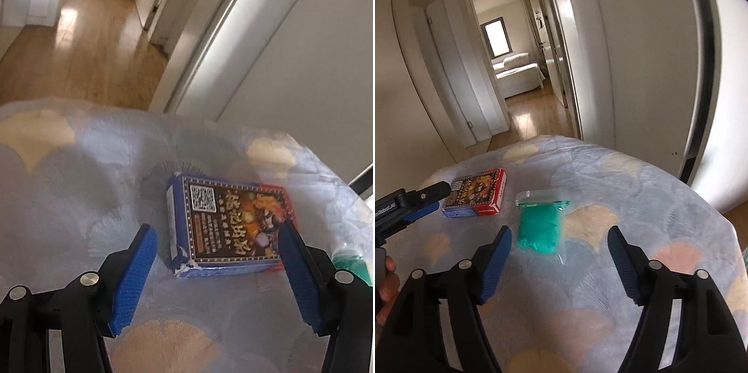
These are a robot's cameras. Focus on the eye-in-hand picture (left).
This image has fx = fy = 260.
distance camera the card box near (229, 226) 151mm
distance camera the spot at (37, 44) 1349mm
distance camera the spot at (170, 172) 174mm
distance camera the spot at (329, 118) 554mm
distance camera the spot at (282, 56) 699mm
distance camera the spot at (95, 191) 146mm
